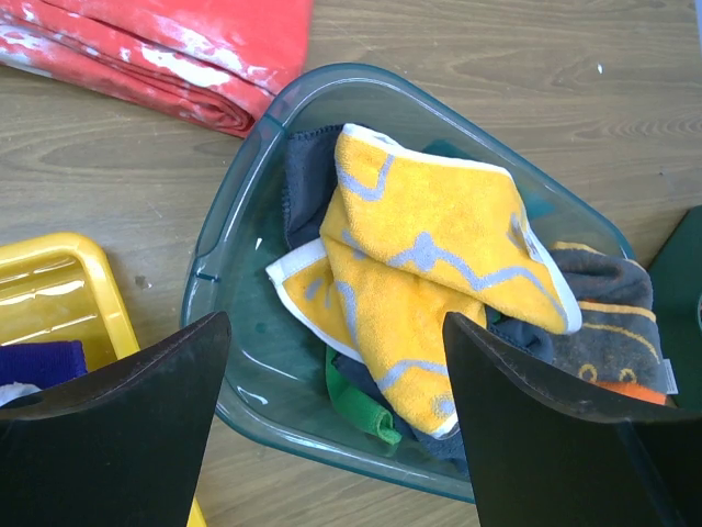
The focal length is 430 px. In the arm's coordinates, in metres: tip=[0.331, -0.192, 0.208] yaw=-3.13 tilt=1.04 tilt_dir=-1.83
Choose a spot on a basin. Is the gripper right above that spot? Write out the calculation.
Basin: pixel (247, 340)
Spot straight below the gripper: (239, 317)
Error right in the image ≈ 0.006 m
Error up in the image ≈ -0.017 m
Image right, in the arm's axes = (cos(yaw), sin(yaw)) = (cos(-3.13), sin(-3.13)) = (-1.000, -0.012)
Image up, in the arm's axes = (-sin(yaw), cos(yaw)) = (0.012, -1.000)
Move = error right × image right + error up × image up = 0.006 × (-1.000, -0.012) + (-0.017) × (0.012, -1.000) = (-0.006, 0.017) m
Goal = tip + move = (0.331, -0.192) + (-0.006, 0.017) = (0.325, -0.175) m
Length of the move = √((-0.006)² + 0.017²) = 0.018 m
Lined up (within 0.02 m)? 0.018 < 0.02, so yes
